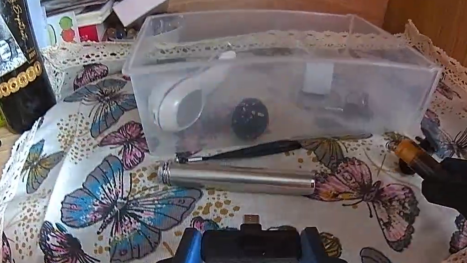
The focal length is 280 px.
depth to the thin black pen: 21.4 centimetres
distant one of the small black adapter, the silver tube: the silver tube
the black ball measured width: 2.9 centimetres
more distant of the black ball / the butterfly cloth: the black ball
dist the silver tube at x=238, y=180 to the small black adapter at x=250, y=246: 7.2 centimetres
